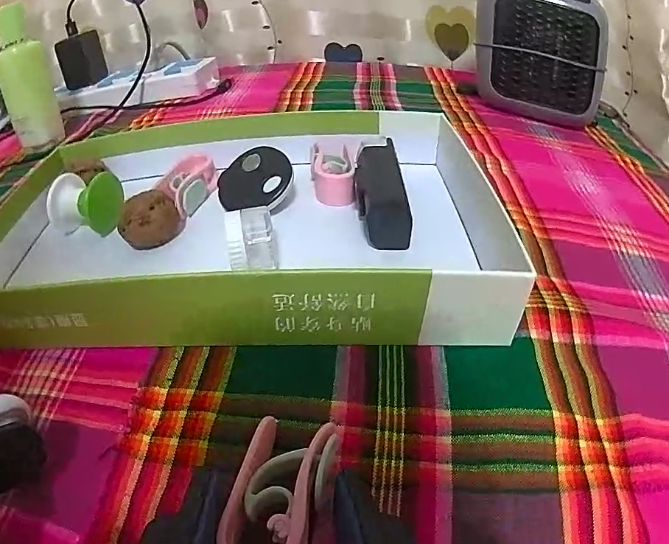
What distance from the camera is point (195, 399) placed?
0.472ft

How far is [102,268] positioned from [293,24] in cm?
44.0

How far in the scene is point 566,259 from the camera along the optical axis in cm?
20.7

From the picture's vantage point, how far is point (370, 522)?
8.5 centimetres

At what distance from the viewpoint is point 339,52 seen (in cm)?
50.9

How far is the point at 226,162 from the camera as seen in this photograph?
0.26 meters

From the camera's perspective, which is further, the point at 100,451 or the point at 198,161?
the point at 198,161

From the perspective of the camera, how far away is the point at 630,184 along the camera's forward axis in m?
0.29

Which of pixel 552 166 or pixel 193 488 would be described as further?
pixel 552 166

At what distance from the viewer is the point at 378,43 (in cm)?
51.9

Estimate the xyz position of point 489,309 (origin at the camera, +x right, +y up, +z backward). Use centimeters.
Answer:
(5.4, -1.1, -15.1)

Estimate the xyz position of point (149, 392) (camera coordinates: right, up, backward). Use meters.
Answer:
(-0.065, -0.041, -0.146)

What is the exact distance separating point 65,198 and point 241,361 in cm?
14.3

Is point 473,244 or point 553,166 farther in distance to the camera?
point 553,166

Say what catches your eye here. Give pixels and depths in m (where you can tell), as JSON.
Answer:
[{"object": "pink clip", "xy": [277, 507], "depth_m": 0.105}, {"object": "green bottle", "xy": [28, 87], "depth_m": 0.319}, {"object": "white knob", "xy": [1, 416]}, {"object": "grey heater", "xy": [542, 50], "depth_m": 0.332}, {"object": "box", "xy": [203, 315], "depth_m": 0.152}]

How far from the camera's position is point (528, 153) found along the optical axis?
1.012ft

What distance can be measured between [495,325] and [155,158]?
0.22m

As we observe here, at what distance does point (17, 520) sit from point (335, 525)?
10.5 cm
